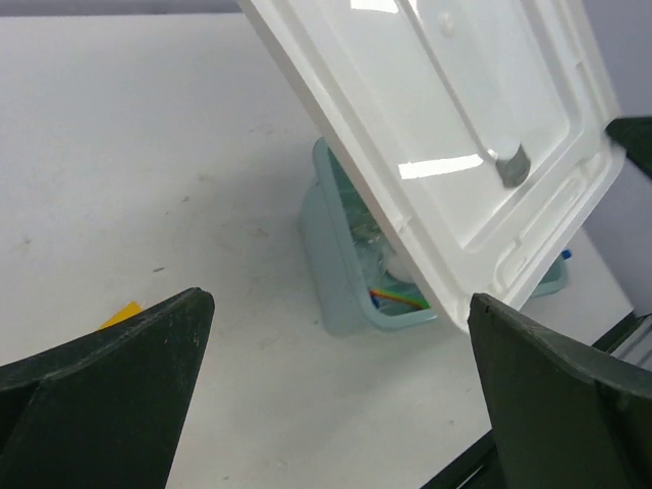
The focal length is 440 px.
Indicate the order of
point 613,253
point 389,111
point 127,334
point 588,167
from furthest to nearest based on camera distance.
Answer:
1. point 613,253
2. point 588,167
3. point 389,111
4. point 127,334

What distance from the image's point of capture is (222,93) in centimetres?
61.0

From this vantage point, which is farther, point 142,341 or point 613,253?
point 613,253

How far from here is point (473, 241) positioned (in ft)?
0.754

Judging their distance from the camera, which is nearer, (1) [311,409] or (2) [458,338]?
(1) [311,409]

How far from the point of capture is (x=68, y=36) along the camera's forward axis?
559 millimetres

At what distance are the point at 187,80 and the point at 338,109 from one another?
0.476 m

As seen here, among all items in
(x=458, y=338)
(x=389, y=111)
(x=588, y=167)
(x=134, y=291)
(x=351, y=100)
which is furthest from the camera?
(x=458, y=338)

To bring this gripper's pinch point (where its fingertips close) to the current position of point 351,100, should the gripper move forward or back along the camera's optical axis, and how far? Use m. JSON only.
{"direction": "forward", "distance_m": 0.040}

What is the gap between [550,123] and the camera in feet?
0.911

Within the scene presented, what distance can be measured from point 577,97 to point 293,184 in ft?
1.232

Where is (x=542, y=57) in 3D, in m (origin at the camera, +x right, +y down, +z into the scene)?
(0.141, -0.121, 0.277)

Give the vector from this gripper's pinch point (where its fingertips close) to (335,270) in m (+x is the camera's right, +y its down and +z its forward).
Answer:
(0.008, 0.010, 0.347)

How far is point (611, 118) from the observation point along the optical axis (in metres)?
0.301

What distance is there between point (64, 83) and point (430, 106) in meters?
0.486

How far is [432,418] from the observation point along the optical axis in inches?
20.95

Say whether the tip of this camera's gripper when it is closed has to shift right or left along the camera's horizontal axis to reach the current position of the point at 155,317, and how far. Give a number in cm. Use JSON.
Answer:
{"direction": "left", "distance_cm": 4.7}

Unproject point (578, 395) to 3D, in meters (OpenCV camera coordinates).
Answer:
(0.044, 0.026, 0.073)

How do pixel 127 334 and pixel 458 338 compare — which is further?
pixel 458 338

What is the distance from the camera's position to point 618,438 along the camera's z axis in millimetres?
61

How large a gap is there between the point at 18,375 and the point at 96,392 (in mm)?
13

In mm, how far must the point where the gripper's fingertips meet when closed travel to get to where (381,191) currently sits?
70

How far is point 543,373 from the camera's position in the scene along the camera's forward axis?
8.7 centimetres

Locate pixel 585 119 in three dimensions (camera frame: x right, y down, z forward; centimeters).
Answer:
(17.5, -8.4, 28.6)

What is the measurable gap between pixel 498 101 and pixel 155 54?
1.637ft

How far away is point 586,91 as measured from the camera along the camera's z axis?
11.33 inches
